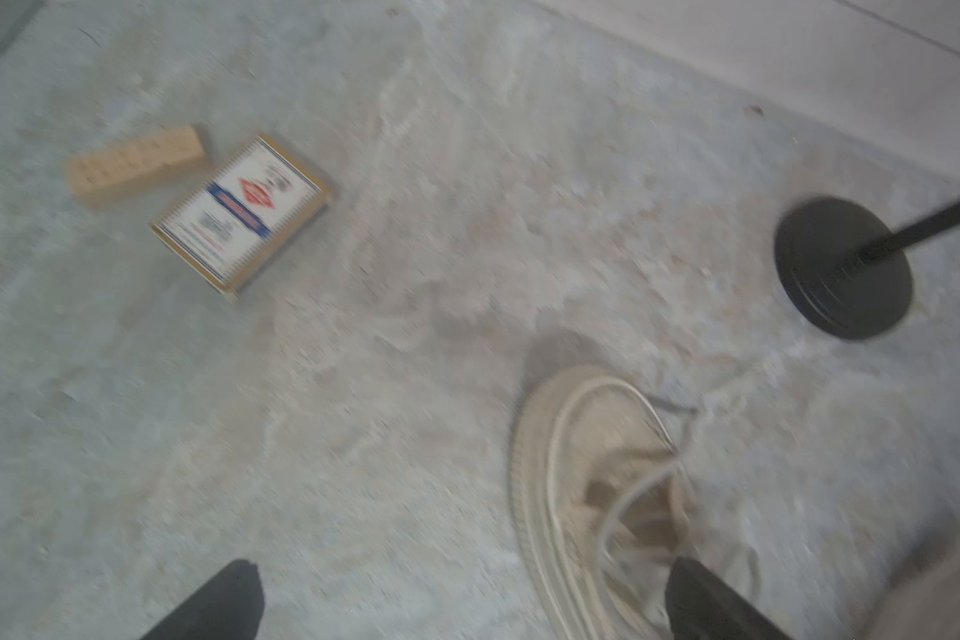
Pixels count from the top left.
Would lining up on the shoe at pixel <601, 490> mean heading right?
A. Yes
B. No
A
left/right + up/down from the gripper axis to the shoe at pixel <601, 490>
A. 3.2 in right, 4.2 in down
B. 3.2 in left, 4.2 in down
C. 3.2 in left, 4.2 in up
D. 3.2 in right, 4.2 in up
A
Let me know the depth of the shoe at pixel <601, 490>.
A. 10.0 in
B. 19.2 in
A
